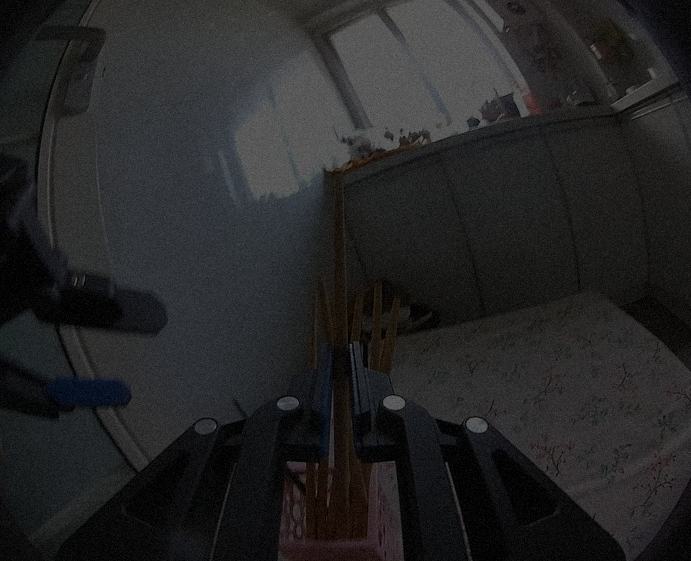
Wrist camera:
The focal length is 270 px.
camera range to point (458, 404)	0.303 meters
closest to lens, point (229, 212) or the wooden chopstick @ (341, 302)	the wooden chopstick @ (341, 302)
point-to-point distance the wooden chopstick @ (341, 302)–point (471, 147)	0.858 meters
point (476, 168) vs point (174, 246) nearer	point (174, 246)
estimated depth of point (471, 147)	0.711 meters
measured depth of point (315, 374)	0.100 meters
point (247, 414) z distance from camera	0.432 meters
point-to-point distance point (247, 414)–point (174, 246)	0.327 meters
